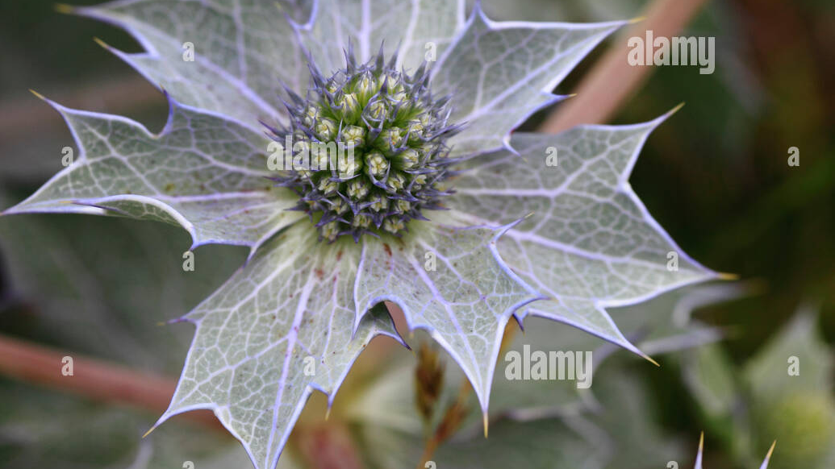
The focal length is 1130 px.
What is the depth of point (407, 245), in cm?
14.0
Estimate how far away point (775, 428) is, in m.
0.19
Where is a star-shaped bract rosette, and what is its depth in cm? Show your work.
Pixel: (343, 283)
Edge pixels: (60, 109), (710, 272)
Apparent size = sqrt((710 - 60)^2 + (272 - 109)^2) = 670 px
True size: about 8.3 cm
Depth = focal length * true size / apparent size = 1130 * 8.3 / 670 = 14.0 cm
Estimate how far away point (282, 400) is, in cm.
13.0
